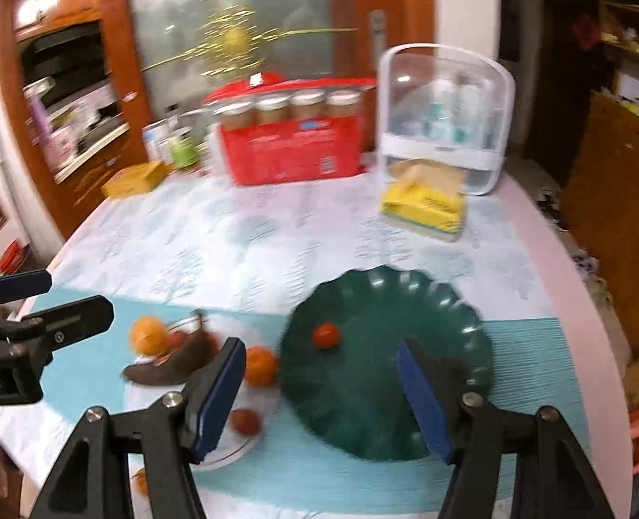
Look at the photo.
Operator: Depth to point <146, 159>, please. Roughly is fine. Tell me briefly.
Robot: 30 in or so.
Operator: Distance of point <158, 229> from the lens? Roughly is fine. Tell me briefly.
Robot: 20 in from the camera.
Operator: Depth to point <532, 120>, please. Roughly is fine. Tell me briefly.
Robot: Somewhere near 87 in.
